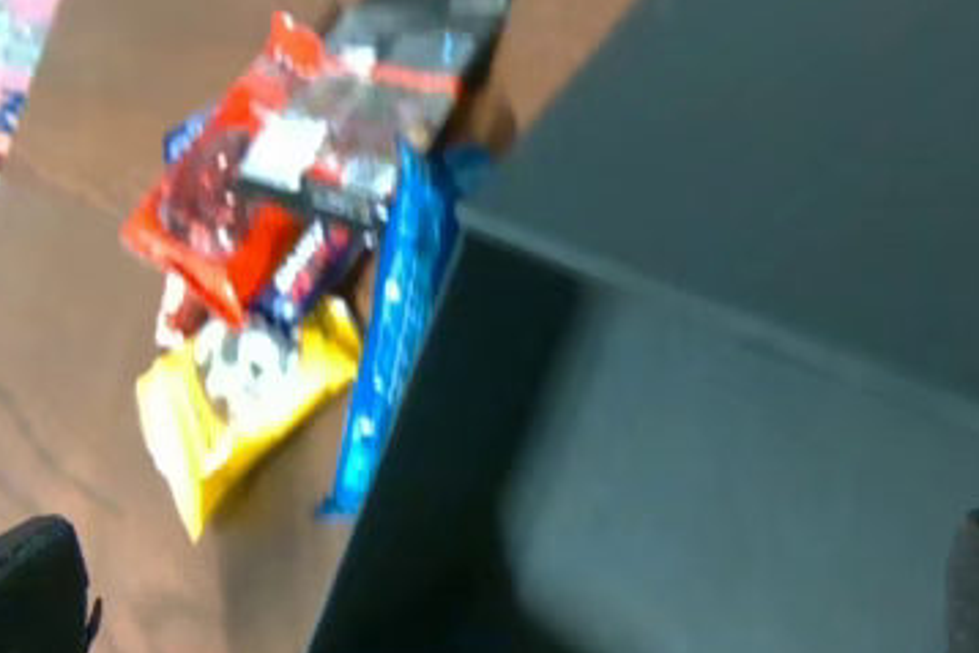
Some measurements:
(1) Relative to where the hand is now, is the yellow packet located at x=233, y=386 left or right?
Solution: left
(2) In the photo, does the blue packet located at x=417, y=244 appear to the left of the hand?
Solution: yes
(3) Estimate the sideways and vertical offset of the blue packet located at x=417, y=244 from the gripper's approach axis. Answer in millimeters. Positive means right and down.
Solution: (-40, 86)
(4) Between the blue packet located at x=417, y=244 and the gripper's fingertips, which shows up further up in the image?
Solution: the blue packet located at x=417, y=244
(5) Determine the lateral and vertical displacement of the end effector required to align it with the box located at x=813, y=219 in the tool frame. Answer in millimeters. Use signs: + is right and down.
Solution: (89, 26)
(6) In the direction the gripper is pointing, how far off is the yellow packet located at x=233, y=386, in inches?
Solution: 13.2
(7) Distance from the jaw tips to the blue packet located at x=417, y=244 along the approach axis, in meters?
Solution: 0.288
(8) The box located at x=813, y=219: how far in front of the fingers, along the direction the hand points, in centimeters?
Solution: 16.8
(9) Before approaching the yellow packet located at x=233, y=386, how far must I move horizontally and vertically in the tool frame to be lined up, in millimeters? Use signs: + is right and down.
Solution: (-148, 191)
